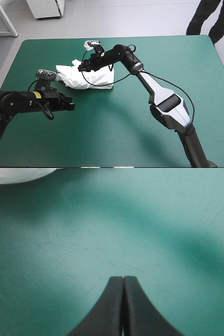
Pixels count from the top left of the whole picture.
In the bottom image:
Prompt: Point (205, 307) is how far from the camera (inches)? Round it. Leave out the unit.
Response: 14

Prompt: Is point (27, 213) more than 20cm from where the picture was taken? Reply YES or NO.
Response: YES

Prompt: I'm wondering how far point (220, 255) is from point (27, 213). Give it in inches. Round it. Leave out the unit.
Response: 12

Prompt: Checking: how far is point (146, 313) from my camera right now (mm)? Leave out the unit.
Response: 84

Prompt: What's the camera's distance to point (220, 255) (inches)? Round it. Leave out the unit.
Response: 15

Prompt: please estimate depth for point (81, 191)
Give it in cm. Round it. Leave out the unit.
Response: 35

